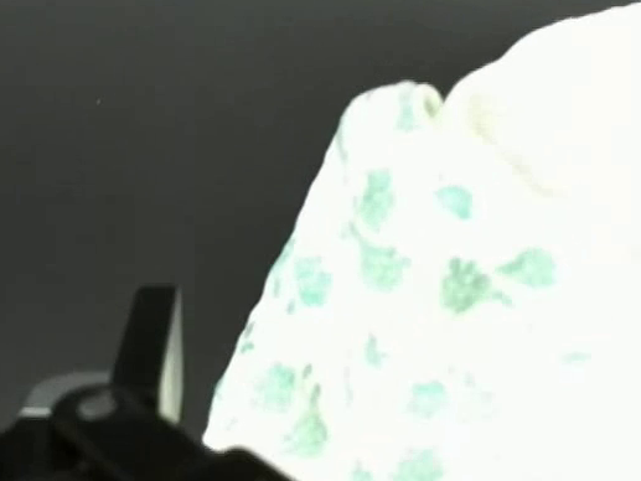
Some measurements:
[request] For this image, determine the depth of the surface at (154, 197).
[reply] ~26.0 cm
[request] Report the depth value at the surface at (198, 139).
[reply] ~25.4 cm
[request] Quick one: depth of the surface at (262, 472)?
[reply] ~9.5 cm
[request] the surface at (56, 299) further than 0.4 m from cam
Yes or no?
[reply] no
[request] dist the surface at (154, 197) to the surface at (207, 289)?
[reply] ~3.1 cm
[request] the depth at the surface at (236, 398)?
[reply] ~25.3 cm
